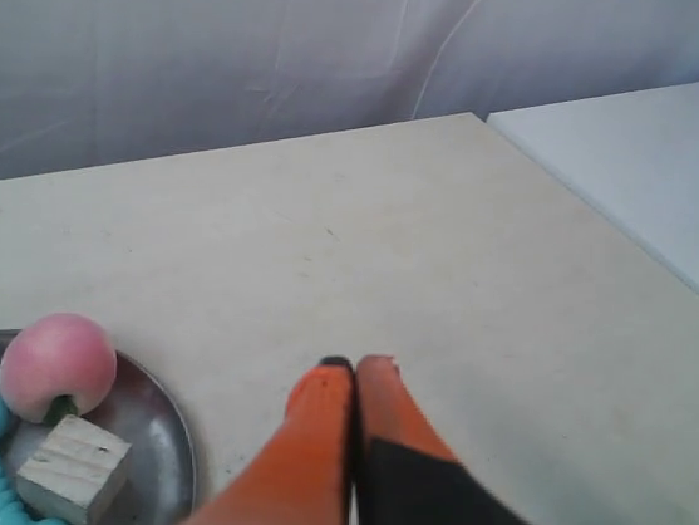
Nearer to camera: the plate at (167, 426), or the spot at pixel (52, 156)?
Between the plate at (167, 426) and the spot at pixel (52, 156), the one closer to the camera is the plate at (167, 426).

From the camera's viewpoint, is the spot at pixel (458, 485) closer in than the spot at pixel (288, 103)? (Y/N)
Y.

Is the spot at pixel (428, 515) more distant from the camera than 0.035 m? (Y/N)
Y.

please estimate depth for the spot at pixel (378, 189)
Judging by eye, the spot at pixel (378, 189) is 0.838 m from the camera.

